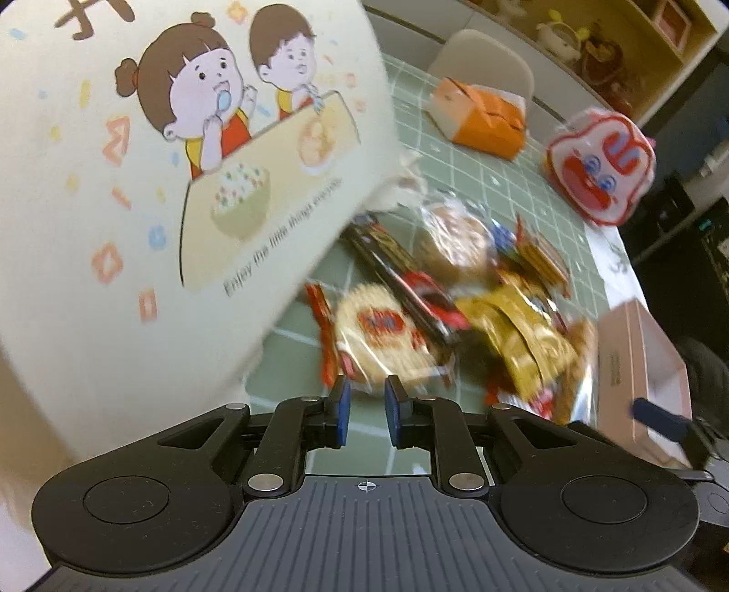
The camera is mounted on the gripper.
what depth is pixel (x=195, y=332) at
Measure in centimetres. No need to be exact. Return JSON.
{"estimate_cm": 14}
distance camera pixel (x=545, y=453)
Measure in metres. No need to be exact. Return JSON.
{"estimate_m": 0.06}
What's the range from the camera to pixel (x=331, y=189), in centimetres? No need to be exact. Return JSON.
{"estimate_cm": 22}
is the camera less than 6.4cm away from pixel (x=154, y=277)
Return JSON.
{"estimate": false}
